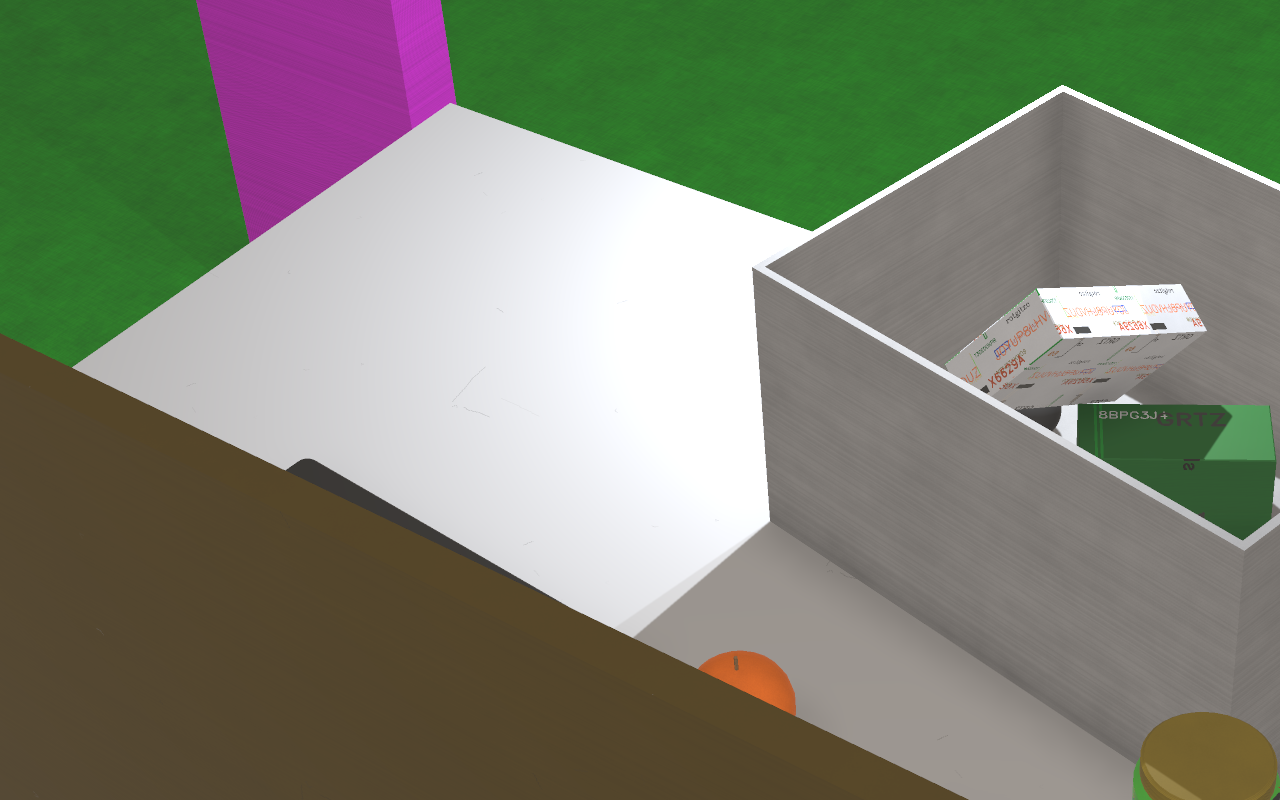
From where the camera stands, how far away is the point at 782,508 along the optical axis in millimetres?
1749

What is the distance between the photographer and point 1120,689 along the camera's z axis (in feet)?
5.04

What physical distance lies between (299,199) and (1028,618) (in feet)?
5.48

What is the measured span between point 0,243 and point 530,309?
1.66 m

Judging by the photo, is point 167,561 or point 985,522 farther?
point 985,522

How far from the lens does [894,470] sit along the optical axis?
1.62m

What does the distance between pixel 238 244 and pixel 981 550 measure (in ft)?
6.52

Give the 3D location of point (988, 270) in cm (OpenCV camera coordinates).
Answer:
(25.1, -9.3, 180.5)

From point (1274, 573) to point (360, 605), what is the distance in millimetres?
616

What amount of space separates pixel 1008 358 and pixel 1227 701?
27.2 cm

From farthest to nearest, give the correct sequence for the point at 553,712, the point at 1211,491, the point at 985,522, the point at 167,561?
the point at 1211,491
the point at 985,522
the point at 167,561
the point at 553,712

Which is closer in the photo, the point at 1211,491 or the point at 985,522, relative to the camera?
the point at 985,522

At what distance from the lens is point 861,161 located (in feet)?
11.22

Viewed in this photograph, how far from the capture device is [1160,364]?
1709 millimetres

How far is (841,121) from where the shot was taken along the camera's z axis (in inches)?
138.00

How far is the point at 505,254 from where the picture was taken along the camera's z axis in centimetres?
205.8

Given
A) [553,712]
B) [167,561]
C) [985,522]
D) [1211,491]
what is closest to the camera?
[553,712]

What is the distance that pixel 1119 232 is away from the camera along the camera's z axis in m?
1.79

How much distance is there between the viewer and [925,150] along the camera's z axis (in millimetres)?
3429

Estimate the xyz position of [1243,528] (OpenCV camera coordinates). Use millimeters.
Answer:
(406, 87, 1688)

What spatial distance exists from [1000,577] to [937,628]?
0.10 meters

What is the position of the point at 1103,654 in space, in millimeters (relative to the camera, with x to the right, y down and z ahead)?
(283, 156, 1532)
